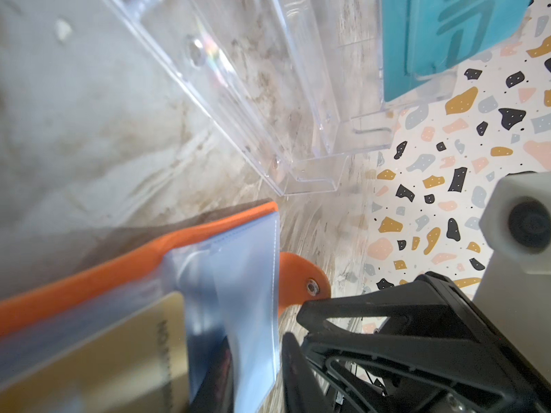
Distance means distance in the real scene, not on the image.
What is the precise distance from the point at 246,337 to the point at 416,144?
0.640 m

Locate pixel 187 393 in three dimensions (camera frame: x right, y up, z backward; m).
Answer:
(-0.025, -0.049, -0.061)

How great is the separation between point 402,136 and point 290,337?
25.21 inches

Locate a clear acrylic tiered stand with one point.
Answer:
[272,89]

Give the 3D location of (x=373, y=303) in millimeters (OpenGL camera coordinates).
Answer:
(54, -51, -131)

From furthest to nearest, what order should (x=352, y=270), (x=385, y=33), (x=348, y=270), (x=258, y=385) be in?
1. (x=352, y=270)
2. (x=348, y=270)
3. (x=258, y=385)
4. (x=385, y=33)

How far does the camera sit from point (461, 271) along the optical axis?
22.95 inches

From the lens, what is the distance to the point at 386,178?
63.1 centimetres

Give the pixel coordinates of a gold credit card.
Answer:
(93, 357)

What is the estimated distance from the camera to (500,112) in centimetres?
53.8

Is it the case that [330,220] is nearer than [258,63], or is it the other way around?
[258,63]

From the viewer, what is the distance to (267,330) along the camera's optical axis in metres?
0.122

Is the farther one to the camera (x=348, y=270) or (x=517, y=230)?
(x=348, y=270)

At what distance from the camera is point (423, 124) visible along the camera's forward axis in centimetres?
59.1

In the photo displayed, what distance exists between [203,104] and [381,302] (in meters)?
0.129

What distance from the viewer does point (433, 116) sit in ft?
1.914

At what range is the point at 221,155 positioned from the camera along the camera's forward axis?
0.088 m

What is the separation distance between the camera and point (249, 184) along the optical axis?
10.8 centimetres

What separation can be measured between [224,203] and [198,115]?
0.104ft
